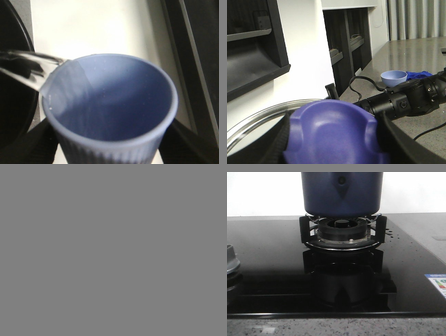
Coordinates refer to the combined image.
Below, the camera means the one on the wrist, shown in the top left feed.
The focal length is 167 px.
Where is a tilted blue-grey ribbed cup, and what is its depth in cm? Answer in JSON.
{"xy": [113, 99], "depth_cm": 14.6}
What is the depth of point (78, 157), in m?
0.080
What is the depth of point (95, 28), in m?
0.371
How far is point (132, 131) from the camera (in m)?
0.144
